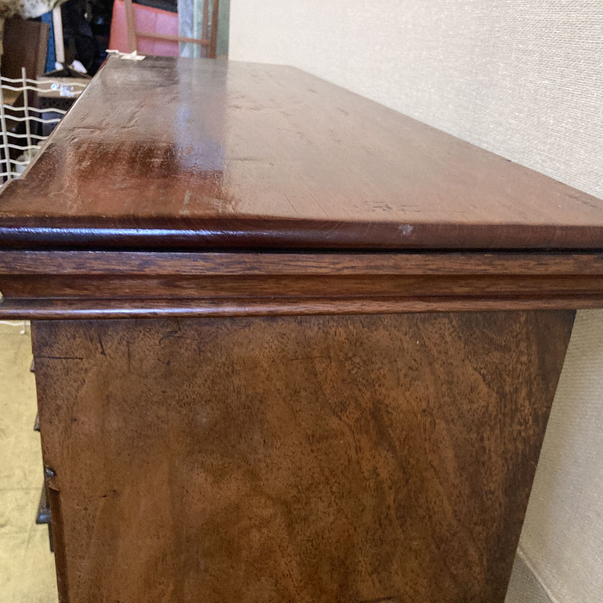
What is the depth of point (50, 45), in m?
3.580
